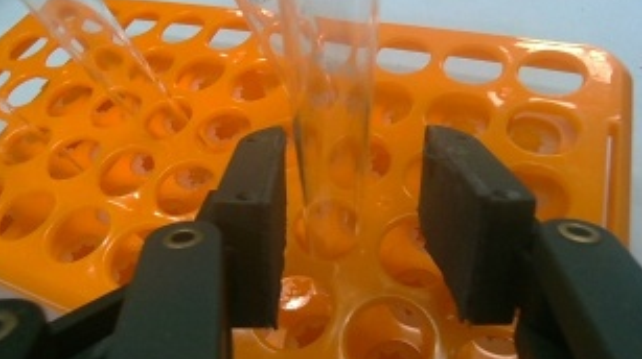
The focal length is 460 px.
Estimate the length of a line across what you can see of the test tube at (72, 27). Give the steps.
True span ≈ 1.6 cm
Edge pixels: (56, 42), (102, 1)
Span in the image = √((102 − 56)² + (42 − 1)²) = 62 px
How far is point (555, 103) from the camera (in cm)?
12.6
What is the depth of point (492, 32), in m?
0.222
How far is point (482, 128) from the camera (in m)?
0.131
